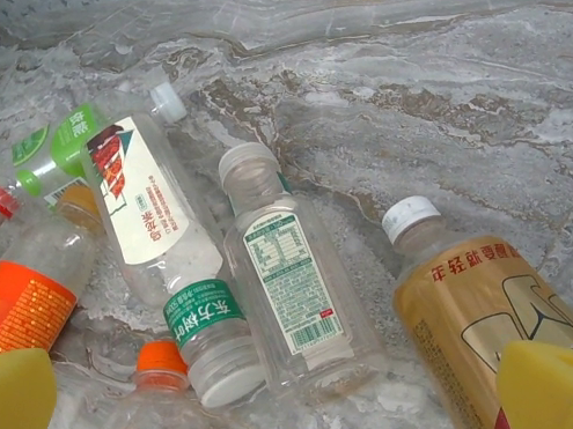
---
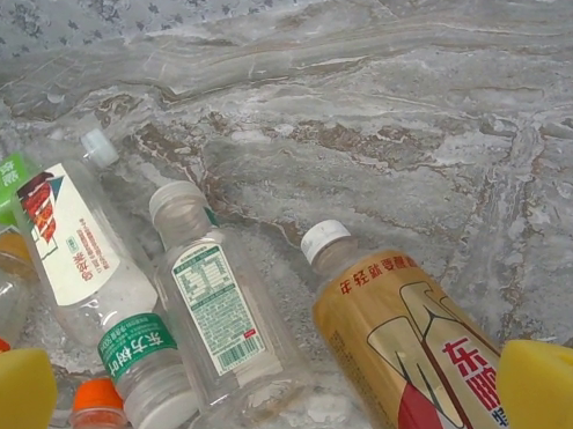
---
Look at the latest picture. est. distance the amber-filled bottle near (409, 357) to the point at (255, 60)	14 in
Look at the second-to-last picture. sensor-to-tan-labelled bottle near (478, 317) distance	7 in
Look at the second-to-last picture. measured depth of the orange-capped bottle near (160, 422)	9 in
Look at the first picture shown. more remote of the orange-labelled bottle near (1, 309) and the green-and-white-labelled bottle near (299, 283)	the orange-labelled bottle
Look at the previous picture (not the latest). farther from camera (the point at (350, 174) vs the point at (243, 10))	the point at (243, 10)
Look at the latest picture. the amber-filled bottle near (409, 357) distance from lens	8 in
